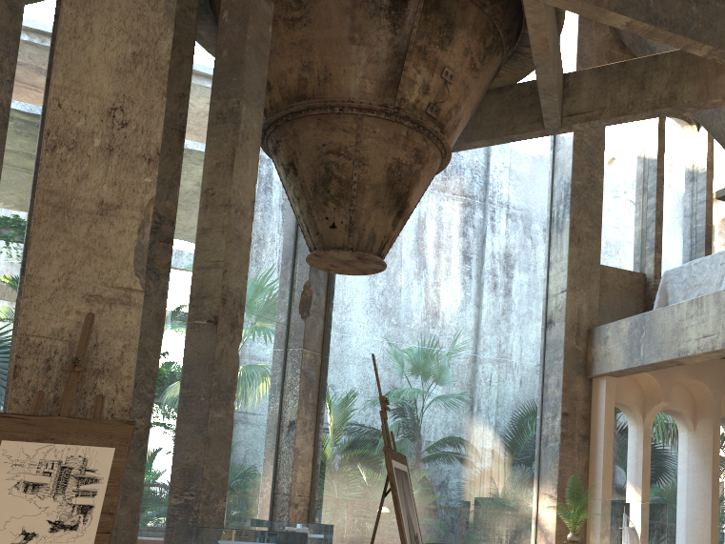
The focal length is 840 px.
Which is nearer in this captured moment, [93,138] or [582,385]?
[93,138]

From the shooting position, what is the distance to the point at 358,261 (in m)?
8.54

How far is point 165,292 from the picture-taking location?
8.43 m

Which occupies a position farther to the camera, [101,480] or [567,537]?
[567,537]

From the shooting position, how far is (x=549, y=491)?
11511mm

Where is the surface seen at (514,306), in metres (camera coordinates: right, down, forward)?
(10.27, 2.31, 56.34)

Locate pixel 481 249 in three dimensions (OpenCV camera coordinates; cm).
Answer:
(794, -147, 5633)

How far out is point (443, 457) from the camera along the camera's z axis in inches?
1982

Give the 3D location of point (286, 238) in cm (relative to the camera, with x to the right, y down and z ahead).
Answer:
(-370, -156, 4175)

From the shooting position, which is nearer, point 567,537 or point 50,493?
point 50,493

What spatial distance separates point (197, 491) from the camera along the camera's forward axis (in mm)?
6060

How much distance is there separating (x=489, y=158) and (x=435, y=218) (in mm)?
6042

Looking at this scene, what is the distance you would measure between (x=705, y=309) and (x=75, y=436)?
26.3 ft

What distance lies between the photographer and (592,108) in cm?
974

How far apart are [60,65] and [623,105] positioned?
255 inches

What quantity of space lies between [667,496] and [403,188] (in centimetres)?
4955

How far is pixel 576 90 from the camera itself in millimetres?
9904

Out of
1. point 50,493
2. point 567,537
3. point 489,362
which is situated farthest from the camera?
point 489,362

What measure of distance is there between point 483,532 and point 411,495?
146 ft

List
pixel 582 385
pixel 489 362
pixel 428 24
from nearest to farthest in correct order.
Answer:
pixel 428 24, pixel 582 385, pixel 489 362

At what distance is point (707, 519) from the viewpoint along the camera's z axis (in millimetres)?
11798

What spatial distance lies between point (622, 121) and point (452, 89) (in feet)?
7.73

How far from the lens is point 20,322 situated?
180 inches
